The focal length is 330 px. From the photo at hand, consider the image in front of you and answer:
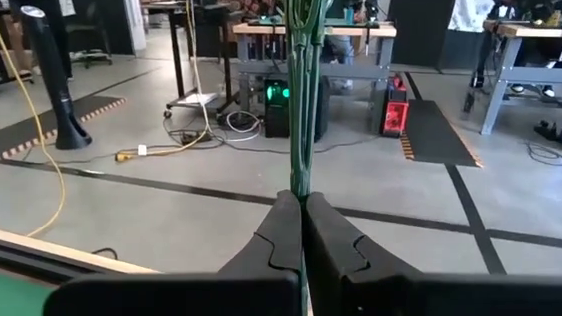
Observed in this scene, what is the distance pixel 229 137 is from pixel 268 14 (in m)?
1.17

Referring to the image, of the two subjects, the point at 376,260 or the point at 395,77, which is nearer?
the point at 376,260

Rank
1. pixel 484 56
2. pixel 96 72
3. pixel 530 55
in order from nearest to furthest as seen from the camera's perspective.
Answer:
1. pixel 530 55
2. pixel 484 56
3. pixel 96 72

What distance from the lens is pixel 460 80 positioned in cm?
440.7

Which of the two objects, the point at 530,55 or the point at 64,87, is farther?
the point at 530,55

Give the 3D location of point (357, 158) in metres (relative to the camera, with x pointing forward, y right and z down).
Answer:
(2.419, 0.563, 0.003)

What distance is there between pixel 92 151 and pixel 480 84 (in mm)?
3564

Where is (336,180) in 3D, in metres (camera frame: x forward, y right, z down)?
(2.141, 0.361, 0.147)

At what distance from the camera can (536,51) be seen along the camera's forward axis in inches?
103.39

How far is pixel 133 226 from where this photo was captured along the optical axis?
5.658 ft

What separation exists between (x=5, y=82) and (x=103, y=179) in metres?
3.10

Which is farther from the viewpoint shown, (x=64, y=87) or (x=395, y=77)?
(x=395, y=77)

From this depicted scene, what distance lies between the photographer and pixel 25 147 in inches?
98.29

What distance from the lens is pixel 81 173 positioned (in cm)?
218.7

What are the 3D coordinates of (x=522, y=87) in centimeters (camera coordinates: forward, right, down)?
(288.6, 212.1, -62.1)

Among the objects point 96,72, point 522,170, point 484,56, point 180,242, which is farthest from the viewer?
point 96,72

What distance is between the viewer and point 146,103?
11.281 feet

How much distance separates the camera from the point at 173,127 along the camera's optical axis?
9.453 feet

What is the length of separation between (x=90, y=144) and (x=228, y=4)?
1.67 metres

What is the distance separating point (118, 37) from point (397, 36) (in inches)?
179.21

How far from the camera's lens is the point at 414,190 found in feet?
6.72

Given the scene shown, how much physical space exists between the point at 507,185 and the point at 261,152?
1.67m

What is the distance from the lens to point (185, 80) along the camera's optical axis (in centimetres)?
359.4
